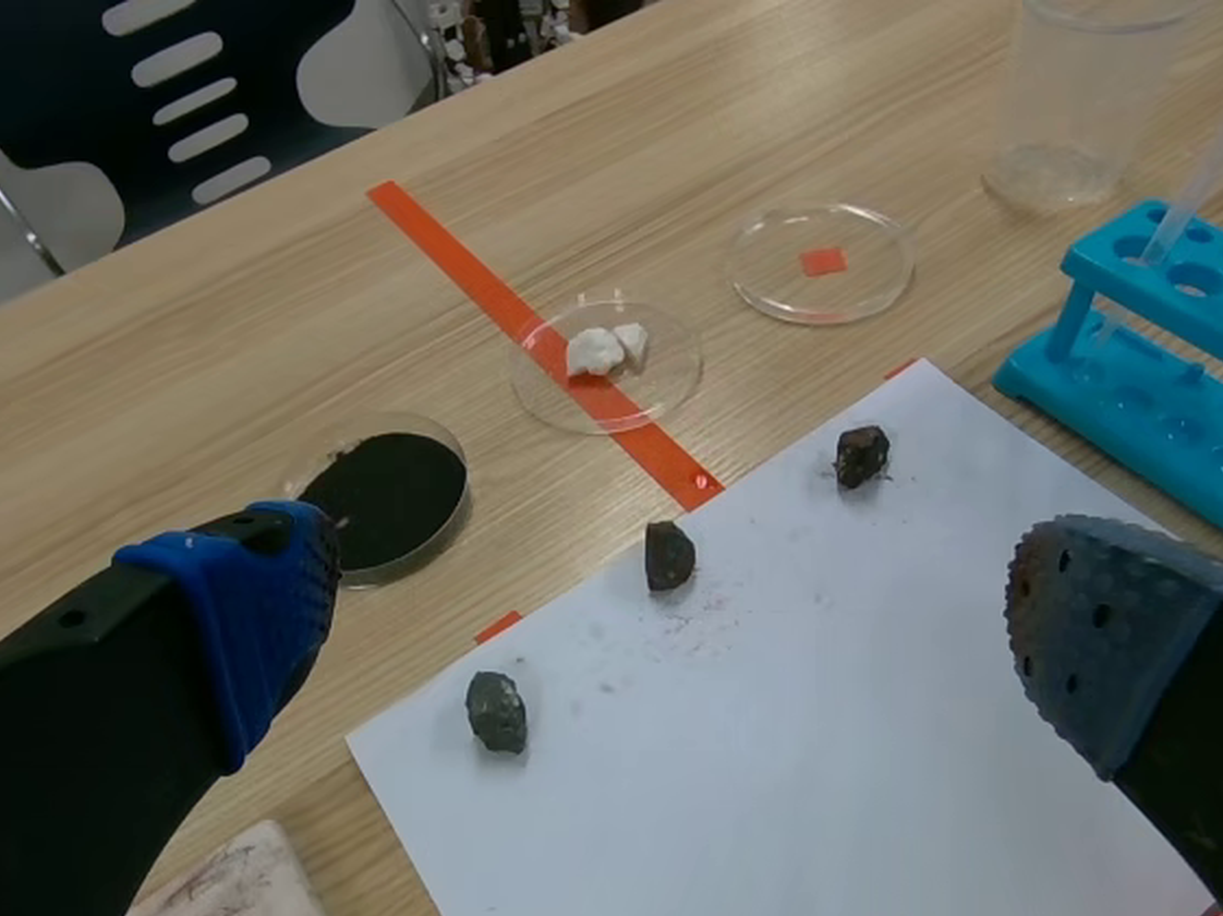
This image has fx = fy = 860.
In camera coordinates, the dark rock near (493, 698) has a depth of 297 millimeters.
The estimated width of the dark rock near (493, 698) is 19 millimeters.
